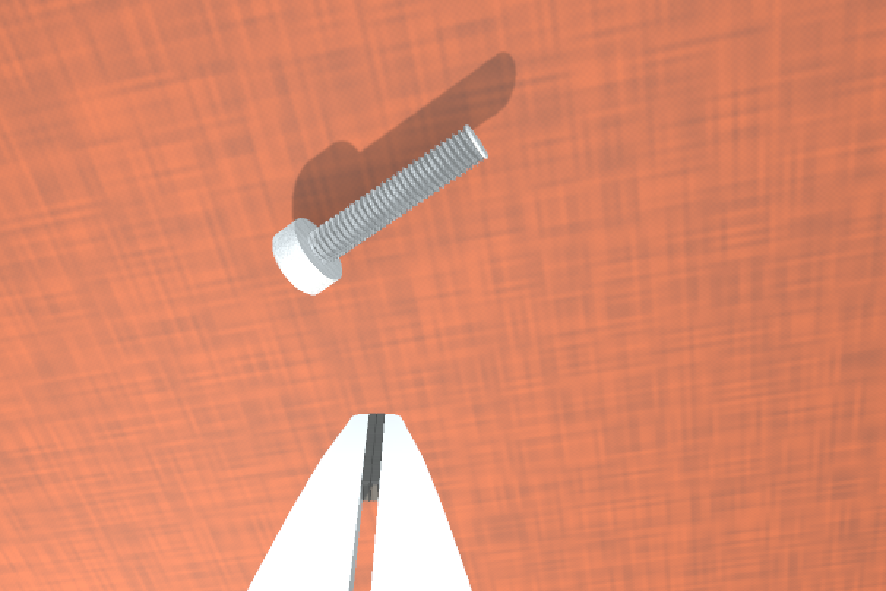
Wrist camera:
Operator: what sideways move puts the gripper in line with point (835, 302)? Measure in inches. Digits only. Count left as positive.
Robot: -7.8
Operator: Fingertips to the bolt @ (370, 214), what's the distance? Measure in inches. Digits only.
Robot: 4.4
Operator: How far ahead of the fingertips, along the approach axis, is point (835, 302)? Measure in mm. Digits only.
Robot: 126
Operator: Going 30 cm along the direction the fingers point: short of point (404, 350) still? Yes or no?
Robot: no
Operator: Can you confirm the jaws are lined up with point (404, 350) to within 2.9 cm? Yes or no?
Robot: no
